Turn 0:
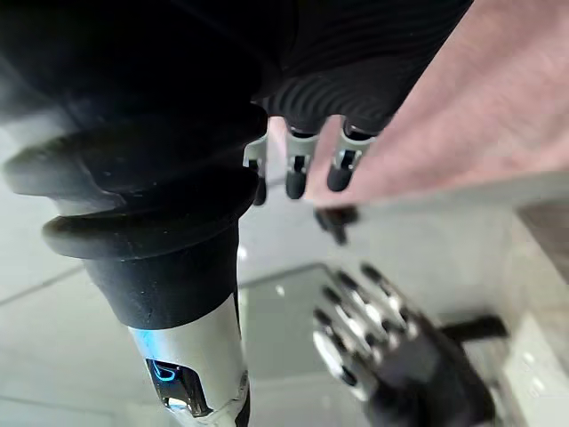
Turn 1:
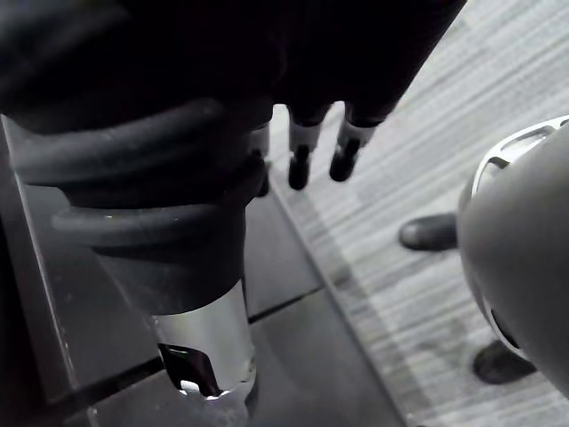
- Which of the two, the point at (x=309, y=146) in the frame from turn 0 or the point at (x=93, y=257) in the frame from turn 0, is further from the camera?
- Checking the point at (x=309, y=146) in the frame from turn 0 against the point at (x=93, y=257) in the frame from turn 0, the farther from the camera turns out to be the point at (x=309, y=146) in the frame from turn 0.
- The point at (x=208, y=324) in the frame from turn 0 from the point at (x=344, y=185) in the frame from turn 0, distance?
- A straight line from the point at (x=208, y=324) in the frame from turn 0 to the point at (x=344, y=185) in the frame from turn 0 would be 14.1 cm long.
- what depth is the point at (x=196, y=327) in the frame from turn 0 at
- The distance from the camera to the point at (x=196, y=327) in the frame from turn 0 is 7.6 cm.
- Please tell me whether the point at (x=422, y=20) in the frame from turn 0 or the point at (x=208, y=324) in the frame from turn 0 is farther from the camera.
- Looking at the point at (x=422, y=20) in the frame from turn 0 and the point at (x=208, y=324) in the frame from turn 0, the one further back is the point at (x=208, y=324) in the frame from turn 0.
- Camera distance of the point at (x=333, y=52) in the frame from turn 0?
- From where the picture was taken, the point at (x=333, y=52) in the frame from turn 0 is about 6.4 cm away.
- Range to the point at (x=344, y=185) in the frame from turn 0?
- The depth of the point at (x=344, y=185) in the frame from turn 0 is 18.9 cm.
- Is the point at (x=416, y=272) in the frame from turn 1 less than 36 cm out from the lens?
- no
